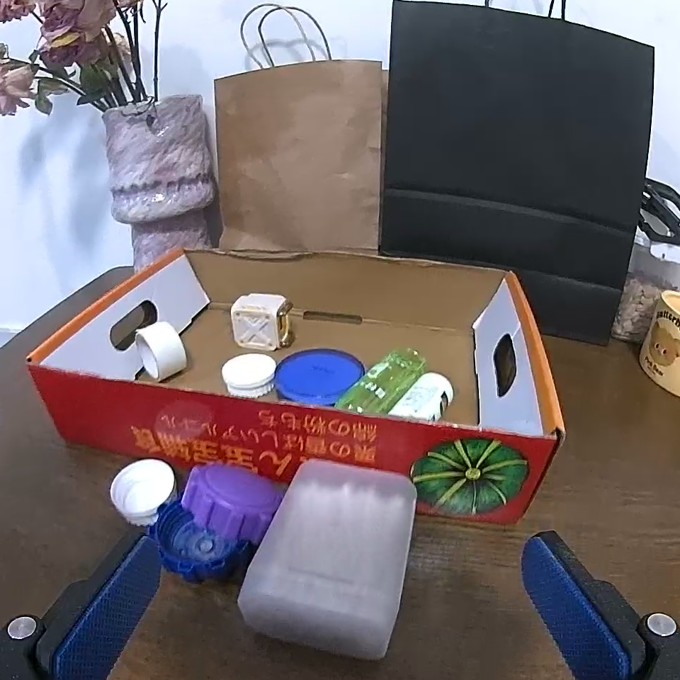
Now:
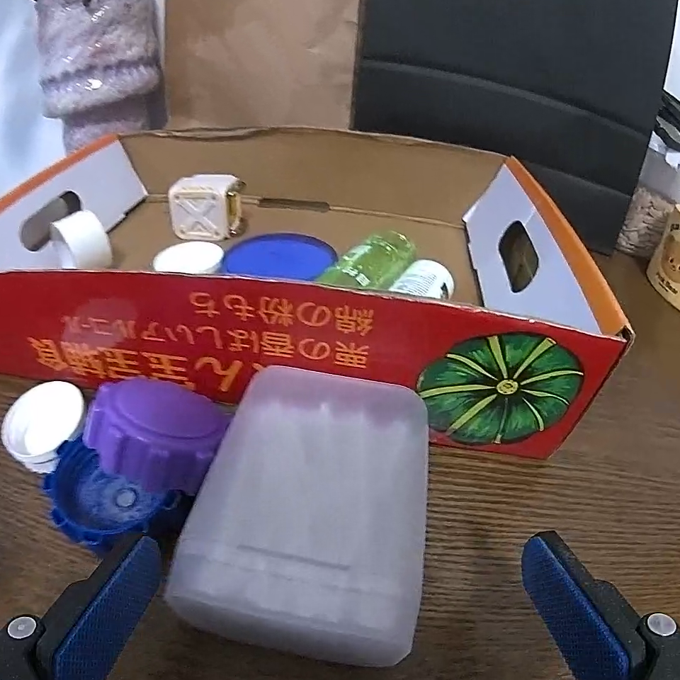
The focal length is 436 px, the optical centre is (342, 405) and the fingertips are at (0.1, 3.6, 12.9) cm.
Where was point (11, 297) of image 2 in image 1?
[115, 396]
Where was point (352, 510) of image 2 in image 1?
[361, 553]
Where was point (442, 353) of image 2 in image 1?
[424, 452]
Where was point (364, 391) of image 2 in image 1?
[372, 478]
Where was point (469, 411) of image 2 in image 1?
[449, 490]
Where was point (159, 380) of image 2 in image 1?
[232, 464]
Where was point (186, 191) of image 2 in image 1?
[245, 310]
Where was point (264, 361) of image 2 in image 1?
[307, 456]
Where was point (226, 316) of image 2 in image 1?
[281, 426]
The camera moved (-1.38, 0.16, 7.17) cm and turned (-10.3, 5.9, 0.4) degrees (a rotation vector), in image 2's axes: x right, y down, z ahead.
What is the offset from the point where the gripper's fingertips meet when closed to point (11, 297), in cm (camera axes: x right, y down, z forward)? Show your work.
In image 1: (115, 396)
Lens distortion: too large to triangulate
Depth by eye ≈ 13.7 cm
Right of the camera ≈ -13.6 cm
Down from the camera ≈ -4.4 cm
Offset = (right, down, depth) − fingertips = (-13.6, -4.4, 13.7) − (0.1, 3.6, 12.9) = (-13.7, -8.0, 0.8) cm
Is that point where the fingertips would close? no
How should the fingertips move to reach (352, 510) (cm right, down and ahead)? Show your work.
In image 1: (361, 553)
Lens distortion: too large to triangulate
Depth by eye ≈ 10.8 cm
Right of the camera = (x − centre x) × depth / focal length = (352 − 342) × 10.8 / 436 = 0.2 cm
Down from the camera = (y − centre y) × depth / focal length = (510 − 405) × 10.8 / 436 = 2.6 cm
Offset = (right, down, depth) − fingertips = (0.2, 2.6, 10.8) − (0.1, 3.6, 12.9) = (0.1, -1.0, -2.1) cm
Is that point where the fingertips would close? maybe
